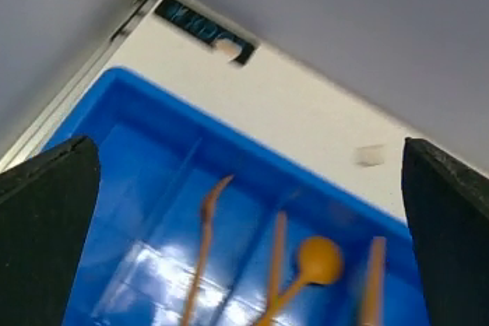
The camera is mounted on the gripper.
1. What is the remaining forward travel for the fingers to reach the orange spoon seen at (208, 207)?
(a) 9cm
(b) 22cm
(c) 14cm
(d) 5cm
(c)
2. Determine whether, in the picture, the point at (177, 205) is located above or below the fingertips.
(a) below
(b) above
(a)
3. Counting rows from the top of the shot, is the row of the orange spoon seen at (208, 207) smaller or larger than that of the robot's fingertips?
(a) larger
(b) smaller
(a)
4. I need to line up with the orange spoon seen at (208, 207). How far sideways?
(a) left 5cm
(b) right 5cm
(a)
